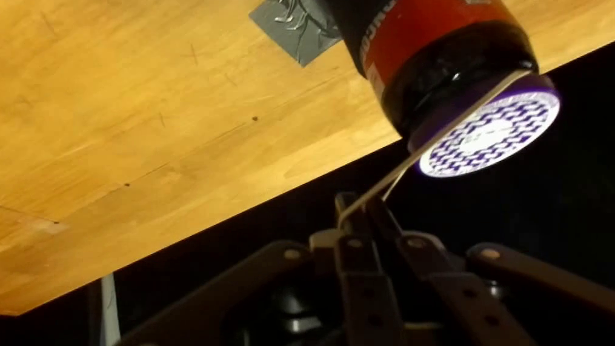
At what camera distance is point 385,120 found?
0.44 metres

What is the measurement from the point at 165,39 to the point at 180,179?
0.584 ft

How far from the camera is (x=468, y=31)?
7.56 inches

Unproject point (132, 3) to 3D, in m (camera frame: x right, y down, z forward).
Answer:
(-0.099, -0.096, 0.245)

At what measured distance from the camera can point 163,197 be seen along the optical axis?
443mm

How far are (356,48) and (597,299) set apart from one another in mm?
163

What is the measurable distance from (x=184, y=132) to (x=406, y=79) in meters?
0.22

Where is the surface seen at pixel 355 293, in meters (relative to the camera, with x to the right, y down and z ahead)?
(0.010, 0.026, 0.098)

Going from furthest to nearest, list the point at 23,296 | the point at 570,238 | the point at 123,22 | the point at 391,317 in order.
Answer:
1. the point at 570,238
2. the point at 23,296
3. the point at 123,22
4. the point at 391,317

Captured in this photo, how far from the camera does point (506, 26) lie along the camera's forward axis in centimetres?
19.7

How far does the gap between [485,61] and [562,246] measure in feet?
1.75

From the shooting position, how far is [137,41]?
26.8cm

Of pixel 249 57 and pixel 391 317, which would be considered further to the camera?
pixel 249 57

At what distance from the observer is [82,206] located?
0.41 meters

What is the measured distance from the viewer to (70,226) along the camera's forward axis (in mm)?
439

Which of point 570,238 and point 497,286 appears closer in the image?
point 497,286

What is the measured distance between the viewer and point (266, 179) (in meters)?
0.47

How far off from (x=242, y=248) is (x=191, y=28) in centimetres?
57.0

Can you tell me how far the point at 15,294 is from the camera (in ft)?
1.78

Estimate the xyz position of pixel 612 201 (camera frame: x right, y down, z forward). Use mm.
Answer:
(405, 37, 622)

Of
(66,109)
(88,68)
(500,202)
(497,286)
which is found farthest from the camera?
(500,202)

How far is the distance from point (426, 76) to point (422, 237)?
8.6 cm

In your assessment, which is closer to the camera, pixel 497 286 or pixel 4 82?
pixel 497 286
